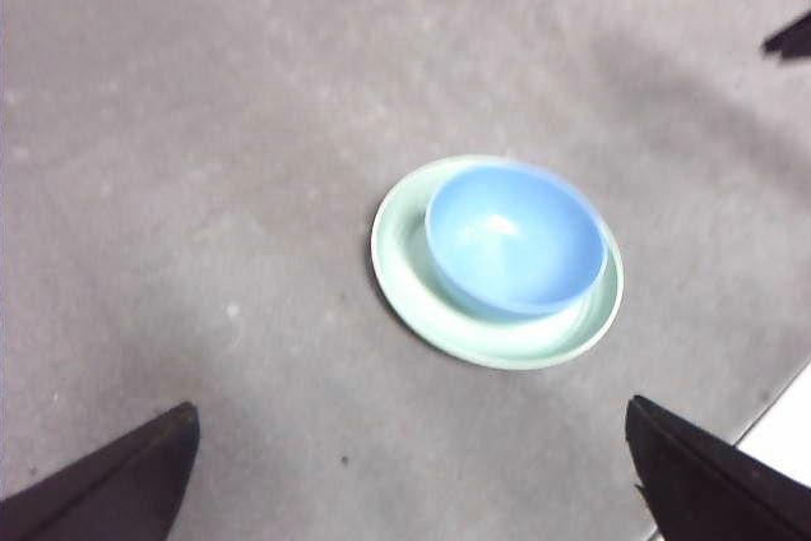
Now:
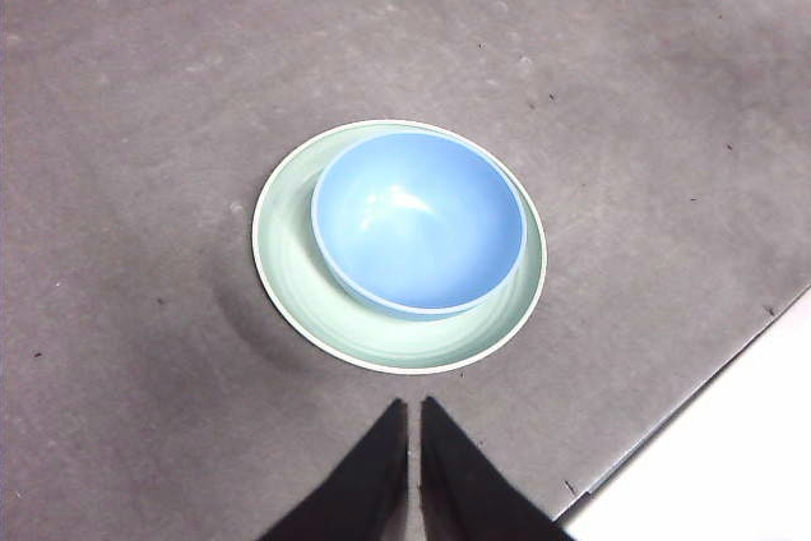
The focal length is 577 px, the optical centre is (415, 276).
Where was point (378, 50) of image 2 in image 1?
[371, 150]
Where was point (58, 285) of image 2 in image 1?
[55, 398]
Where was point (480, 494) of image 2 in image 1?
on the gripper
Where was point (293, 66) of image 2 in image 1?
[290, 169]
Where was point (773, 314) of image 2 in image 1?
[774, 399]
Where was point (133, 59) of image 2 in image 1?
[136, 168]
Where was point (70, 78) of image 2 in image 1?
[75, 189]
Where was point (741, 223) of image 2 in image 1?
[734, 307]
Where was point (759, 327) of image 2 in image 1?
[761, 414]
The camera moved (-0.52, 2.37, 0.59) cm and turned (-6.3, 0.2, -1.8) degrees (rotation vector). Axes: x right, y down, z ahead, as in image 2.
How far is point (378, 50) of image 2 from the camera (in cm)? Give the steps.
In image 1: (371, 150)
Lens distortion: small
Without the rotation = (371, 150) rotated by (6.3, -0.2, 1.8) degrees = (373, 80)
Disparity in y = 80 - 50 = 30 px
Pixels from centre = 80 - 276 = -196 px
Depth = (focal length × move down - pixels from centre × move ahead) / disparity = (577 × 2.37 - (-196) × 0.59) / 30 = (1367.49 - (-115.64)) / 30 = 1483.13 / 30 = 49.4 cm
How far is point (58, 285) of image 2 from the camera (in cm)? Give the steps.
In image 1: (55, 398)
Lens distortion: small
Without the rotation = (55, 398) rotated by (6.3, -0.2, 1.8) degrees = (55, 322)
Disparity in y = 322 - 285 = 37 px
Pixels from centre = 322 - 276 = 46 px
Depth = (focal length × move down - pixels from centre × move ahead) / disparity = (577 × 2.37 - 46 × 0.59) / 37 = (1367.49 - 27.14) / 37 = 1340.35 / 37 = 36.2 cm
